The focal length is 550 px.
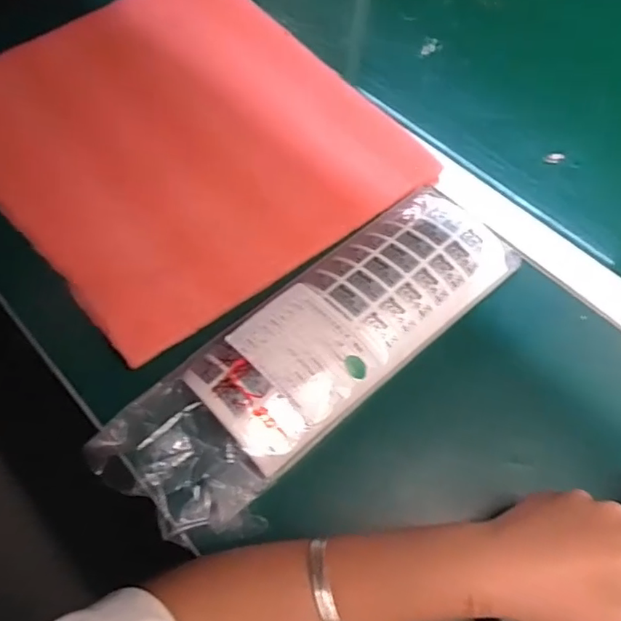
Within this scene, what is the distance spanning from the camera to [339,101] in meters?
0.55

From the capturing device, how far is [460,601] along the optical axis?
0.927 feet

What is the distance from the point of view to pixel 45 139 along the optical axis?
505 millimetres

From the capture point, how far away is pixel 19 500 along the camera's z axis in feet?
4.39

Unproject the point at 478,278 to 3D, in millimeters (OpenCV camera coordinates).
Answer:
(135, -25, 441)

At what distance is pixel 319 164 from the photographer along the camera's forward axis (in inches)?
20.91

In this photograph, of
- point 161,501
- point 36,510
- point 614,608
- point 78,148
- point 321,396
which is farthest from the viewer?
point 36,510

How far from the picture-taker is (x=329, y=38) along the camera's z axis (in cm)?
109.7

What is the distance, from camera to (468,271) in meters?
0.44

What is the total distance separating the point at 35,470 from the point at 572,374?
51.88 inches

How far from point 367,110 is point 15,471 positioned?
1217 millimetres

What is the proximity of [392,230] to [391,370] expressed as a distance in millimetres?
125

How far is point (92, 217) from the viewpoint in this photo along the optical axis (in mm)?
473

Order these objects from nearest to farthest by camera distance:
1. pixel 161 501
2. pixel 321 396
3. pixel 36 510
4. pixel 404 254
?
pixel 161 501
pixel 321 396
pixel 404 254
pixel 36 510

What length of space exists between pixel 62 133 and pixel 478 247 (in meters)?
0.39

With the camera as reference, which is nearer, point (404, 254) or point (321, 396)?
point (321, 396)

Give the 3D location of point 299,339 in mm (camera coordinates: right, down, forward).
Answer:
(-8, 21, 403)

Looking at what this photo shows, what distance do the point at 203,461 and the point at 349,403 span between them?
0.356 ft

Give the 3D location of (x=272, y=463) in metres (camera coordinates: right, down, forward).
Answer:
(-0.026, 0.104, 0.373)

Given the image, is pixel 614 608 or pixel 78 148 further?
pixel 78 148

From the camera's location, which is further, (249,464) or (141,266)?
(141,266)

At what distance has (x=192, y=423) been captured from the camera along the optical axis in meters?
0.37

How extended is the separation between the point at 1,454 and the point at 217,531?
3.696 feet
